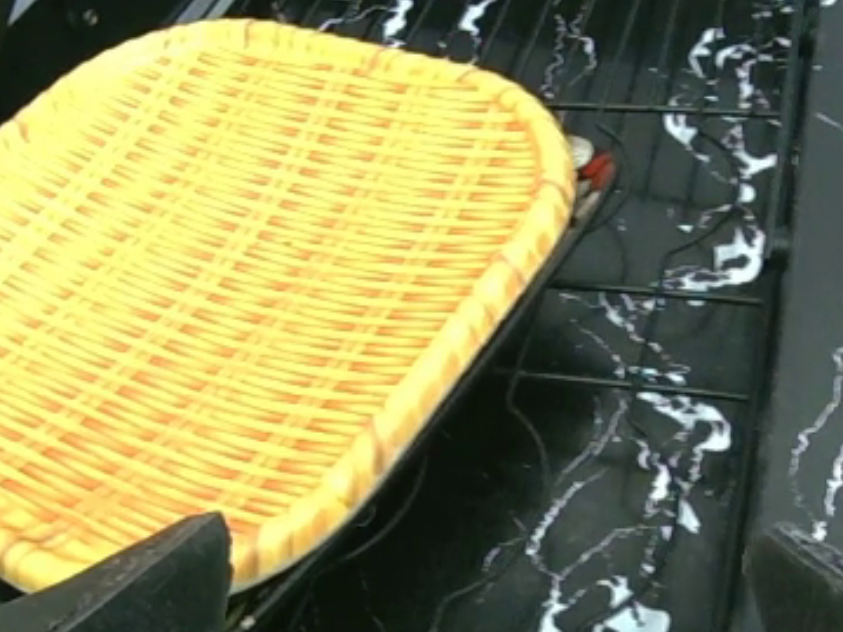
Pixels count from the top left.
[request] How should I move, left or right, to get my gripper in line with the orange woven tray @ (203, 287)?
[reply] Going by the photo, left.
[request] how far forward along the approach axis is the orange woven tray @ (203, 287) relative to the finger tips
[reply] The orange woven tray @ (203, 287) is 122 mm ahead.
